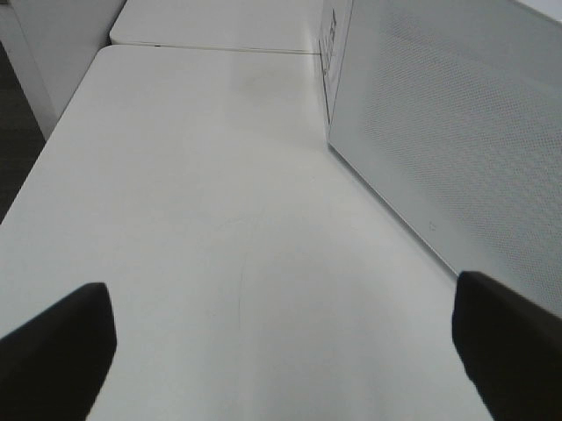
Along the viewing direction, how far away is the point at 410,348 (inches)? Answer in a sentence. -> Its depth is about 14.2 in.
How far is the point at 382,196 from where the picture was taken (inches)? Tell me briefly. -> Maybe 18.6 in.
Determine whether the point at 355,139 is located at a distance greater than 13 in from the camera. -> Yes.
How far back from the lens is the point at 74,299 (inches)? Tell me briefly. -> 4.1 in.
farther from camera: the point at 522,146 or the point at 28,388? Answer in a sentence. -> The more distant is the point at 522,146.
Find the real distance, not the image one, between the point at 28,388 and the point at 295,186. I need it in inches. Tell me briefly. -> About 16.0 in apart.
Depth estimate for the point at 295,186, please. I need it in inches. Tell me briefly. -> 18.9 in from the camera.
